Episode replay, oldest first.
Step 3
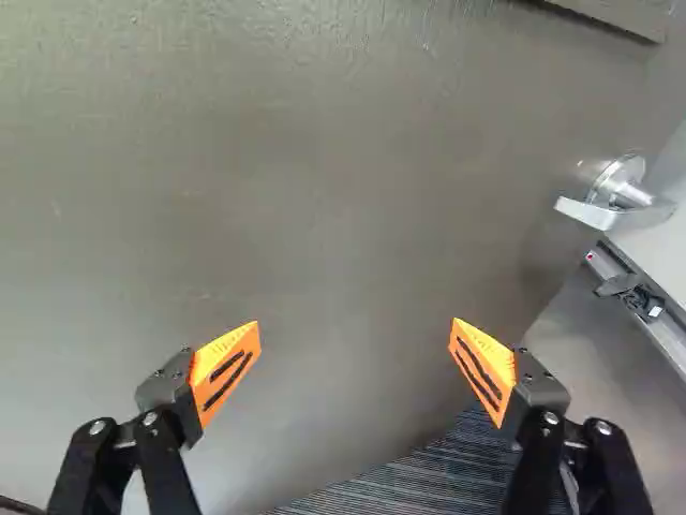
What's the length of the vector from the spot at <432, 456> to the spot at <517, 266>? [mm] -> 884mm
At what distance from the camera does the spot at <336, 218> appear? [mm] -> 206mm
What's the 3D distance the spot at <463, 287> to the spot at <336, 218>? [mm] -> 217mm
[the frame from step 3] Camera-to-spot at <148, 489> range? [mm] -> 81mm
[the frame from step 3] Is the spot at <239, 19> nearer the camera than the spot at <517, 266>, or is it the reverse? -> the spot at <239, 19>
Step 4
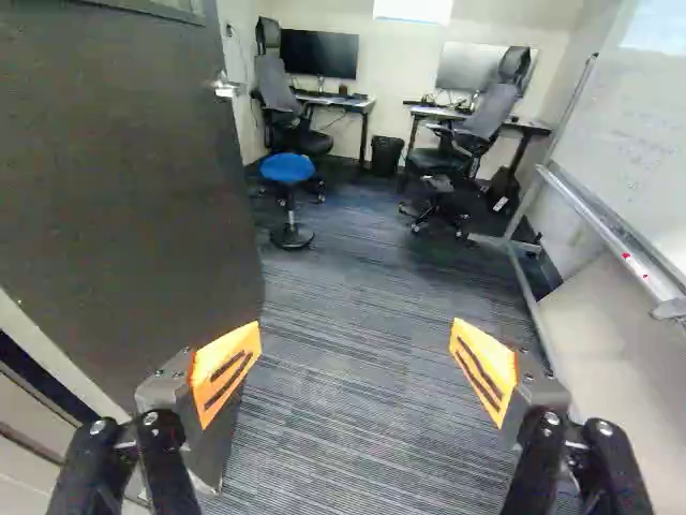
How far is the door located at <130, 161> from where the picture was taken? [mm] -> 403mm
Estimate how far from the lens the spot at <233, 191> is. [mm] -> 876mm
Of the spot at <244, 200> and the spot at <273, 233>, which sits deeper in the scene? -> the spot at <273, 233>
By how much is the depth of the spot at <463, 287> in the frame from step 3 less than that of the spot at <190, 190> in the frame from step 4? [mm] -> 260mm
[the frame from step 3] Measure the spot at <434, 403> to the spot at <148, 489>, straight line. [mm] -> 646mm
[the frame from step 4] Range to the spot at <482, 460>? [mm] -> 908mm
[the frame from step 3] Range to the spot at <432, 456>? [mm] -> 913mm
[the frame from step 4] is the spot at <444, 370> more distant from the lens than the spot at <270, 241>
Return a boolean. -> false
